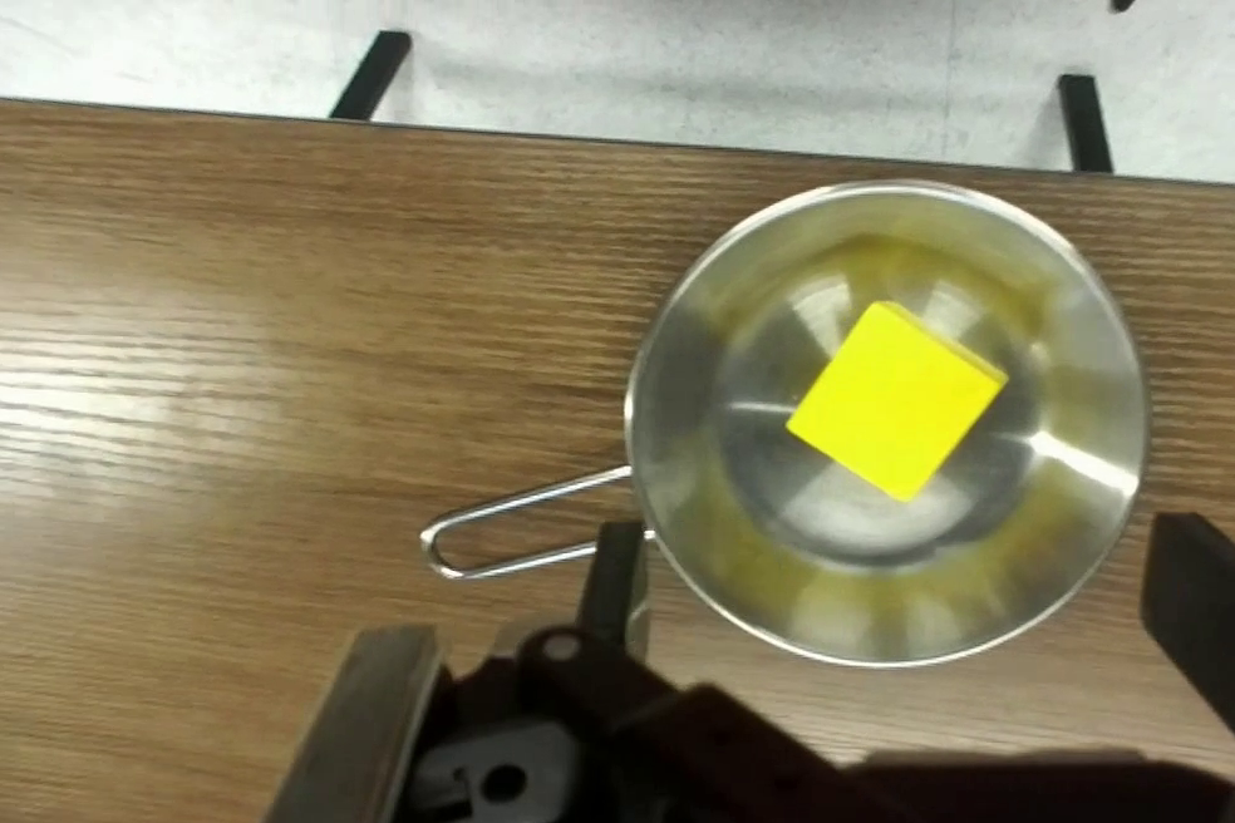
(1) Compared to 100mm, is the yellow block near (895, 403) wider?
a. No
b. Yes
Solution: a.
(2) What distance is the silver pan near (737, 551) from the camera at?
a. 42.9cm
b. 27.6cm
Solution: b.
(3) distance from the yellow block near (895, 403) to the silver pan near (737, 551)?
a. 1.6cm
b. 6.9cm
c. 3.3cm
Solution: b.
